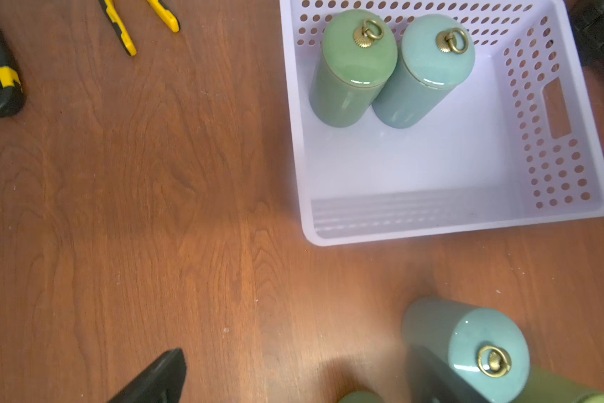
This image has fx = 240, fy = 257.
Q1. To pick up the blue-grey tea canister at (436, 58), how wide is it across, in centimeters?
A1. Approximately 6.4 cm

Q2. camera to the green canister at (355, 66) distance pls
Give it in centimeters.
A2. Approximately 23.6 cm

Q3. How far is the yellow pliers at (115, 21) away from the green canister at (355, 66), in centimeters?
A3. Approximately 29.6 cm

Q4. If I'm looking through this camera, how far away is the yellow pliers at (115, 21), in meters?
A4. Approximately 0.291 m

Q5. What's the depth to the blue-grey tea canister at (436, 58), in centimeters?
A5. Approximately 24.2 cm

